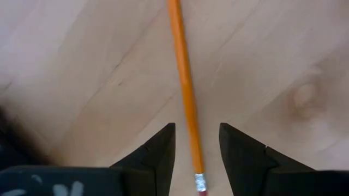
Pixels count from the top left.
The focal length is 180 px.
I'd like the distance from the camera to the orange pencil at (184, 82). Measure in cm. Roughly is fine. 11 cm, roughly.
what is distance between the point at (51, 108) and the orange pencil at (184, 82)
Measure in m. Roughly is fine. approx 0.10 m
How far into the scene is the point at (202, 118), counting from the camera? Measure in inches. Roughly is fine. The camera is 4 in from the point at (202, 118).
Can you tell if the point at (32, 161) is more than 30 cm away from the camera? No.
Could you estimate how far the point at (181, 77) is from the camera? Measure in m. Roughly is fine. Close to 0.11 m.
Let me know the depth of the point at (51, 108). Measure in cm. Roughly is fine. The depth is 13 cm.
